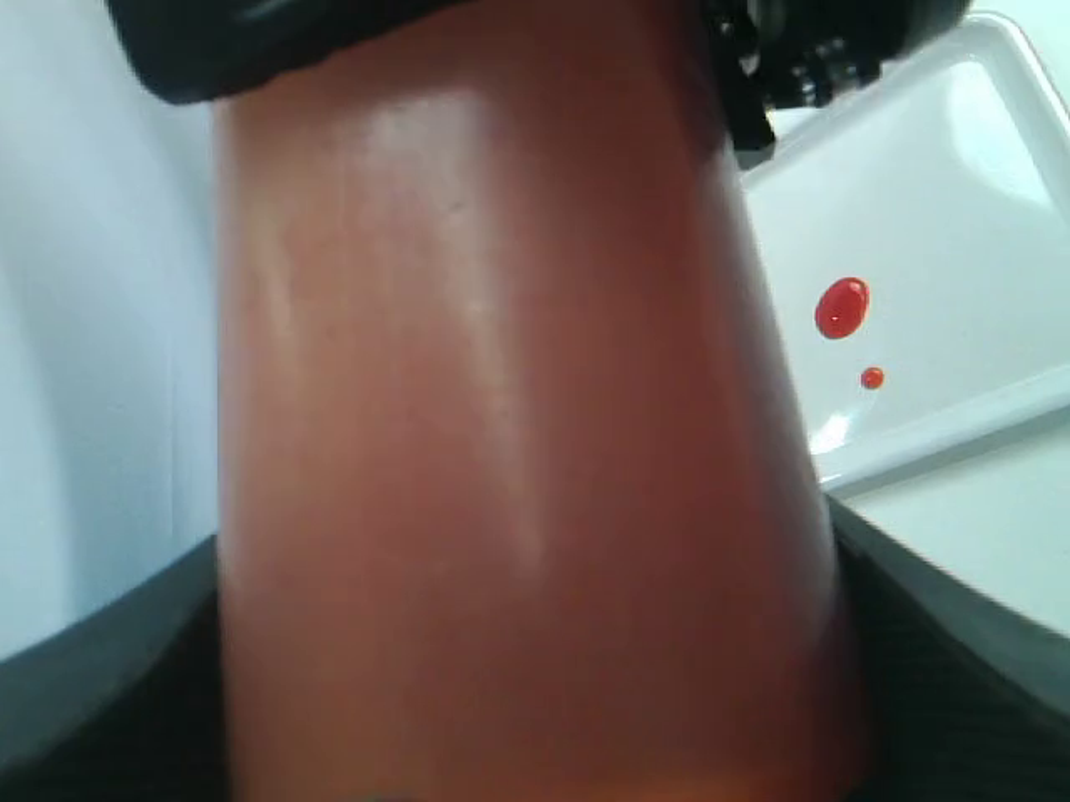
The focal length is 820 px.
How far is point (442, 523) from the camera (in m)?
0.076
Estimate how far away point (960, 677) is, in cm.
7.7
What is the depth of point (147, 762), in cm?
7.6
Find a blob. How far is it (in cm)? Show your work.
Location: (841, 304)
Opposite edges: (820, 331), (867, 284)
Size in pixels = √((867 - 820)² + (331 - 284)²) = 66 px
Real size ≈ 3.2 cm
Depth = focal length · real size / size in pixels = 820 · 3.2 / 66 = 39.8 cm
